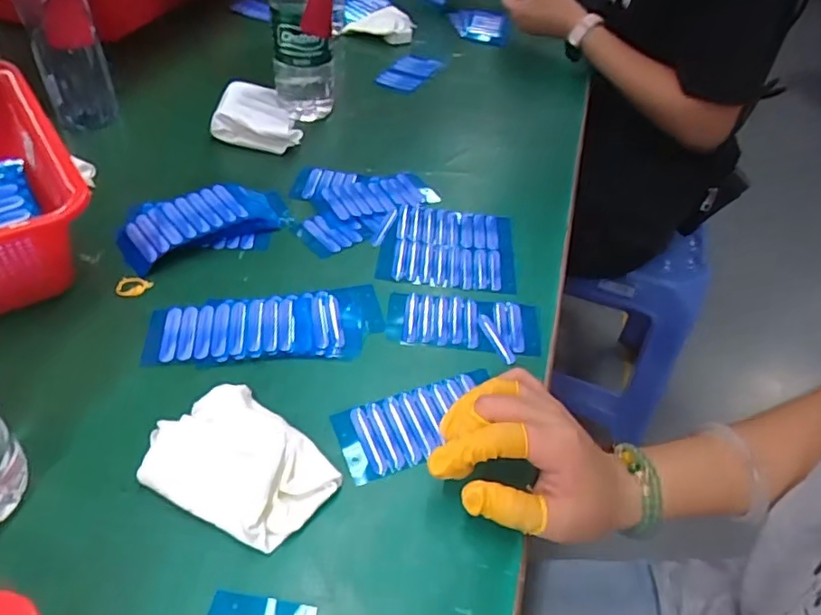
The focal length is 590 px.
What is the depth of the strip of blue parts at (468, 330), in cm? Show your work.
Opposite edges: (386, 316), (540, 334)
True span ≈ 12.1 cm
Span in the image = √((540 - 386)² + (334 - 316)²) = 155 px
Distance from the camera = focal length · true span / span in the image = 590 · 12.1 / 155 = 46.1 cm
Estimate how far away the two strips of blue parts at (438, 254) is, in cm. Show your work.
Opposite edges: (382, 242), (513, 256)
True span ≈ 11.8 cm
Span in the image = √((513 - 382)² + (256 - 242)²) = 132 px
Distance from the camera = focal length · true span / span in the image = 590 · 11.8 / 132 = 52.7 cm
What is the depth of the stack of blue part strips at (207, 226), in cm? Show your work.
Opposite edges: (119, 249), (266, 197)
True span ≈ 13.5 cm
Span in the image = √((266 - 119)² + (249 - 197)²) = 156 px
Distance from the camera = focal length · true span / span in the image = 590 · 13.5 / 156 = 51.1 cm
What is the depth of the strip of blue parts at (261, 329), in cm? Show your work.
Opposite edges: (145, 344), (382, 319)
True span ≈ 17.7 cm
Span in the image = √((382 - 145)² + (344 - 319)²) = 238 px
Distance from the camera = focal length · true span / span in the image = 590 · 17.7 / 238 = 43.9 cm
